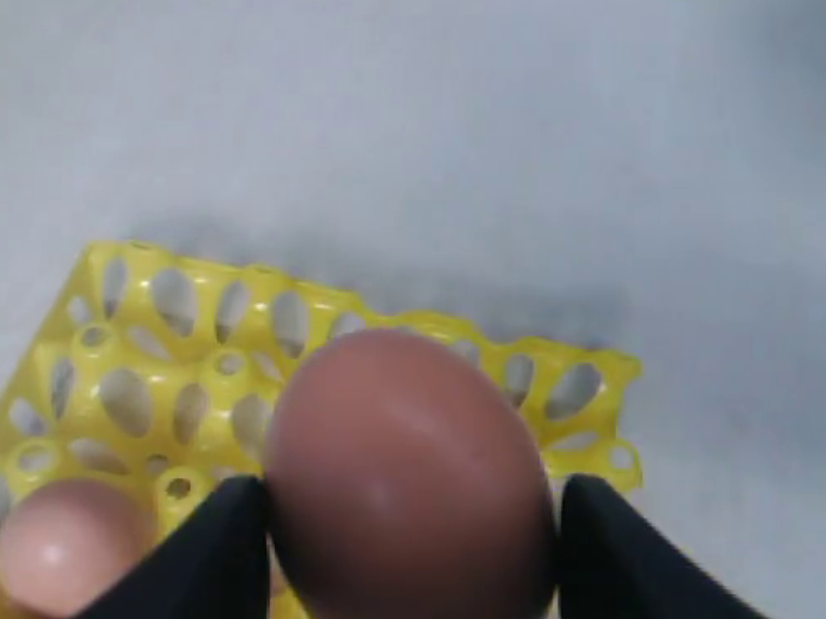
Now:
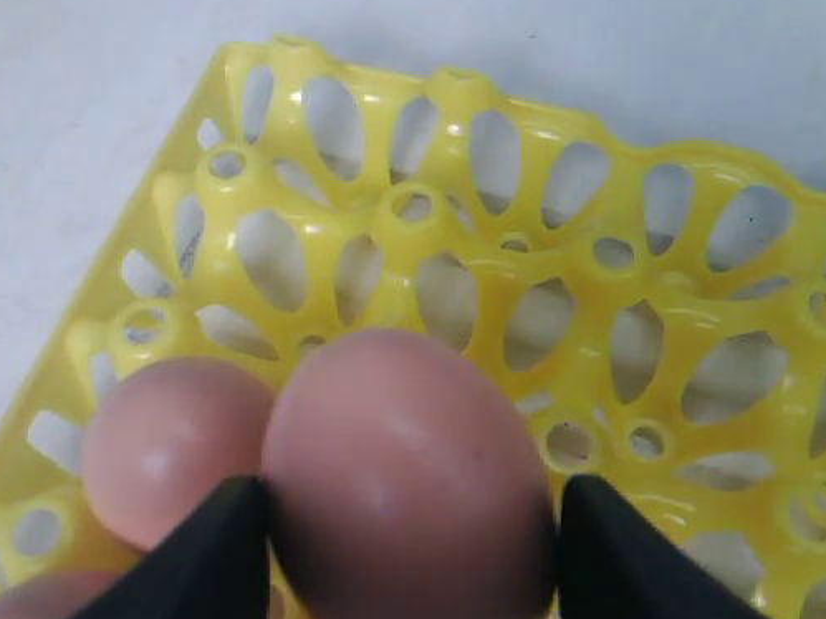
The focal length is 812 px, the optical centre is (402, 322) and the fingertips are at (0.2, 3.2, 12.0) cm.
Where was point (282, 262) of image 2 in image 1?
[132, 402]
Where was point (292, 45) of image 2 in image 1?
[143, 248]
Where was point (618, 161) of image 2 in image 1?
[370, 324]
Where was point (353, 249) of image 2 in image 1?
[186, 392]
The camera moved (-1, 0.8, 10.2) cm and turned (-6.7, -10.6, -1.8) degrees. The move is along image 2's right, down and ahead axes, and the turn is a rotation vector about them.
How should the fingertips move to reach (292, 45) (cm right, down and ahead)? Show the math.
In image 1: (143, 248)
Lens distortion: small
Corrected for the turn = (143, 248) rotated by (6.7, 10.6, 1.8) degrees = (302, 150)
Shift in y = 150 - 45 = 105 px
Pixels from centre = 150 - 322 = -172 px
Depth = (focal length * move down - pixels from centre * move ahead) / shift = (812 * 0.8 - (-172) * 10.2) / 105 = (649.6 - (-1754.4)) / 105 = 2404 / 105 = 22.9 cm
Right of the camera = (x - centre x) * depth / focal length = (292 - 402) * 22.9 / 812 = -3.1 cm
Down from the camera = (y - centre y) * depth / focal length = (45 - 322) * 22.9 / 812 = -7.8 cm
Offset = (right, down, depth) - fingertips = (-3.1, -7.8, 22.9) - (0.2, 3.2, 12.0) = (-3.3, -11.0, 10.9) cm
Would closing now pinch that exact spot? no
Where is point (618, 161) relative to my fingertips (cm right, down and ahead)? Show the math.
In image 1: (370, 324)
Lens distortion: small
Corrected for the turn = (370, 324) rotated by (6.7, 10.6, 1.8) degrees = (523, 229)
Shift in x = 523 - 618 = -95 px
Pixels from centre = 523 - 402 = 121 px
Depth = (focal length * move right - pixels from centre * move ahead) / shift = (812 * (-1) - 121 * 10.2) / (-95) = (-812 - 1234.2) / (-95) = -2046.2 / (-95) = 21.5 cm
Right of the camera = (x - centre x) * depth / focal length = (618 - 402) * 21.5 / 812 = 5.7 cm
Down from the camera = (y - centre y) * depth / focal length = (161 - 322) * 21.5 / 812 = -4.3 cm
Offset = (right, down, depth) - fingertips = (5.7, -4.3, 21.5) - (0.2, 3.2, 12.0) = (5.5, -7.5, 9.5) cm
Would closing now pinch that exact spot? no
